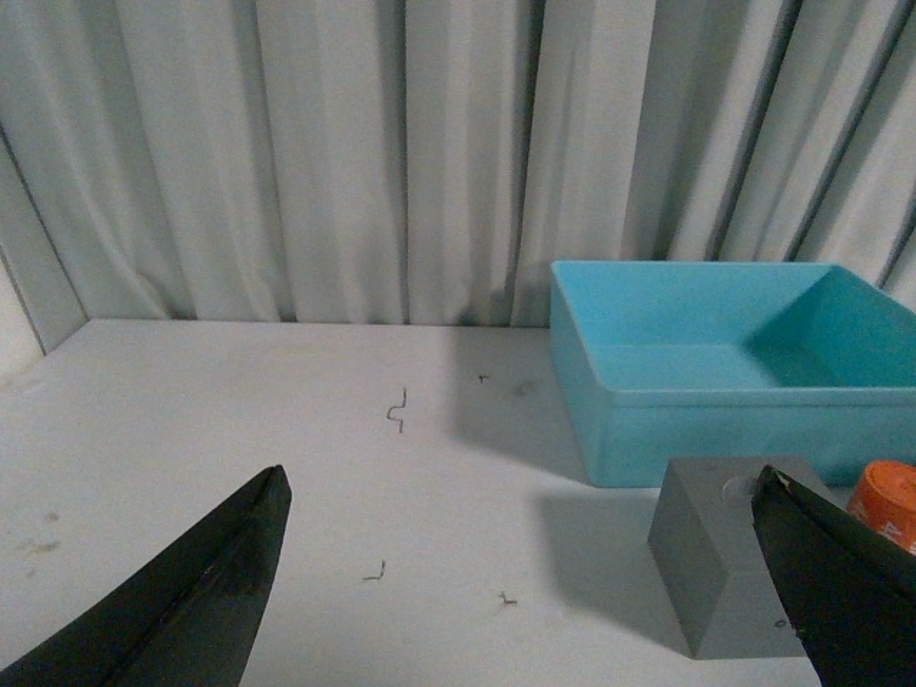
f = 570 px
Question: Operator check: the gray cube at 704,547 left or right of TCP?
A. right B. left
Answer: A.

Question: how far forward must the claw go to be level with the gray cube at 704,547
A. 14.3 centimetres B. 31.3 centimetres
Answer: A.

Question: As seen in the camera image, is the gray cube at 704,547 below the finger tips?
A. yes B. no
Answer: A.

